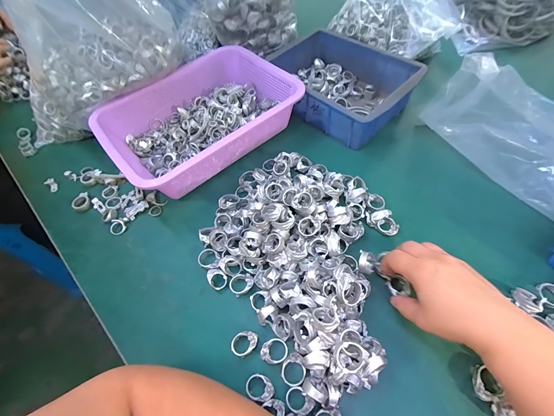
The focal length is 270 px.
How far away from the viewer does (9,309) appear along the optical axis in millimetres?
1128

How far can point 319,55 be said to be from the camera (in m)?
0.559

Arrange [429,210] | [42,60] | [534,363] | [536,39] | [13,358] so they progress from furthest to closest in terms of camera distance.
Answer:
1. [13,358]
2. [536,39]
3. [42,60]
4. [429,210]
5. [534,363]

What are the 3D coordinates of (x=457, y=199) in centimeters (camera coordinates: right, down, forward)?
(25.8, -1.3, 38.5)

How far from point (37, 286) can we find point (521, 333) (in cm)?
150.3

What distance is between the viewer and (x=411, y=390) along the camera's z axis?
270mm

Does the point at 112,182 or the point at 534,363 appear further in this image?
the point at 112,182

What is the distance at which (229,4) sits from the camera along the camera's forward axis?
48.4cm

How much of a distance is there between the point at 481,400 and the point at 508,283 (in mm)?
134

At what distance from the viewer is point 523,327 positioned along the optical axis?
206mm

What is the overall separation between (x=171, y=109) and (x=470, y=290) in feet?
1.679

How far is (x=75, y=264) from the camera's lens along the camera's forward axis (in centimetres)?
36.5

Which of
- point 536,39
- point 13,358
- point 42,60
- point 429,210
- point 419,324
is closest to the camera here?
point 419,324

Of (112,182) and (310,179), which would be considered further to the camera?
(112,182)

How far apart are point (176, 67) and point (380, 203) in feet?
1.364

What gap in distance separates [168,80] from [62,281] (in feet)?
2.986

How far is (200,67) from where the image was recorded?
1.617 ft

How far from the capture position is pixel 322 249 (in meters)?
0.336

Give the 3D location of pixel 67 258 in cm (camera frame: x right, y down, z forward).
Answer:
(-29.3, 7.0, 37.5)

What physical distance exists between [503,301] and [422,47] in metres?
0.480

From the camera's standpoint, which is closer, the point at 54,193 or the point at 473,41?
the point at 54,193

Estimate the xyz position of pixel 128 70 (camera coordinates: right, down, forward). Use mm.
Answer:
(-232, -215, 419)

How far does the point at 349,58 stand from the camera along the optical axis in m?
0.526
